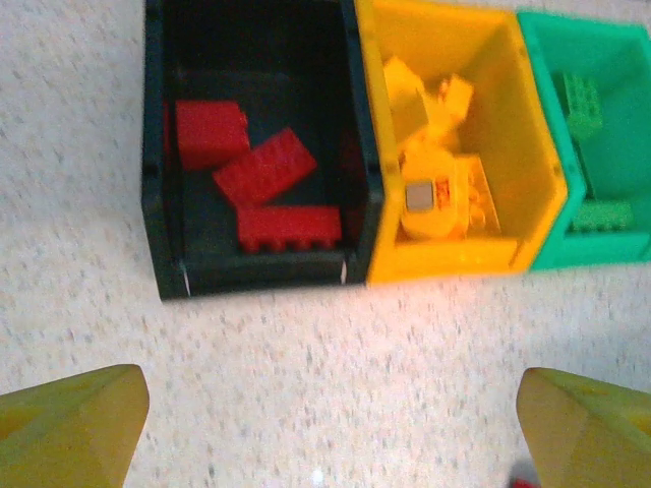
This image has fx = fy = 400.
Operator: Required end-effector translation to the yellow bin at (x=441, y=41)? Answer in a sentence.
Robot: The three-part move needed to put the fingertips on the yellow bin at (x=441, y=41) is 3.1 inches right, 2.9 inches up and 9.9 inches forward.
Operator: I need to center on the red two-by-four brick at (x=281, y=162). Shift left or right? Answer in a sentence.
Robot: The lateral correction needed for the red two-by-four brick at (x=281, y=162) is to the left.
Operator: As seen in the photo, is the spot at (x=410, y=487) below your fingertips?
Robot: Yes.
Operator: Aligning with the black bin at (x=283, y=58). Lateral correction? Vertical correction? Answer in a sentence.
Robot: Getting the TCP in line with the black bin at (x=283, y=58) takes 1.4 inches left and 2.5 inches up.
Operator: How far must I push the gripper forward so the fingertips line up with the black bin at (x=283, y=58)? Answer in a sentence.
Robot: For the fingertips to be even with the black bin at (x=283, y=58), the arm must advance 9.6 inches.
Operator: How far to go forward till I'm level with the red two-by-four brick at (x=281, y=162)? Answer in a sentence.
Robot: Depth-wise, along the approach, the red two-by-four brick at (x=281, y=162) lies in front of the fingers by 7.5 inches.
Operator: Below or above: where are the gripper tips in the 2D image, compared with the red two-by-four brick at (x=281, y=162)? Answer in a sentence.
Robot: The gripper tips appear below the red two-by-four brick at (x=281, y=162) in the 2D image.
